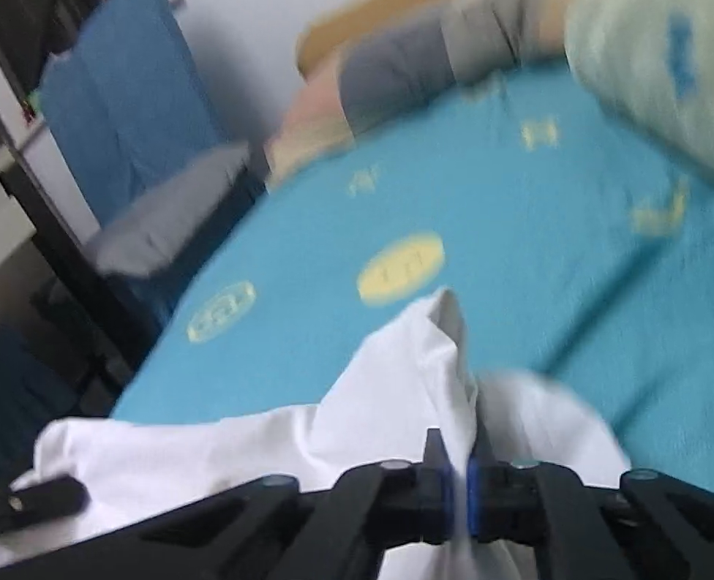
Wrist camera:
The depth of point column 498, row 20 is 64.0 cm.
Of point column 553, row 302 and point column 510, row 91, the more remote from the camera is point column 510, row 91.
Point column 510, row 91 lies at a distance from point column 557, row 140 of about 20.5 cm.
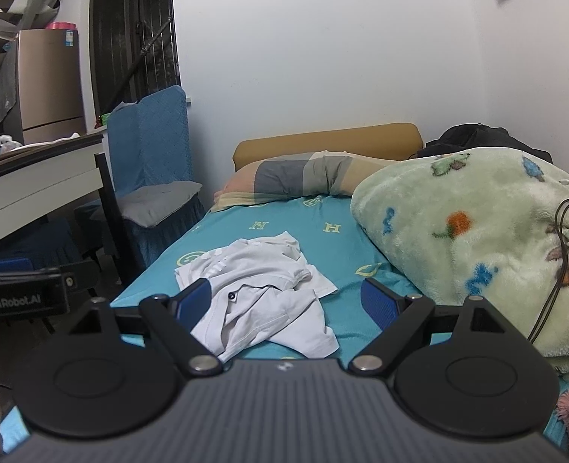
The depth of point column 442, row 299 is 34.9 cm.
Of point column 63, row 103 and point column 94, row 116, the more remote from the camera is point column 94, row 116.
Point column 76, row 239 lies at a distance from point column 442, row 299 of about 168.9 cm.
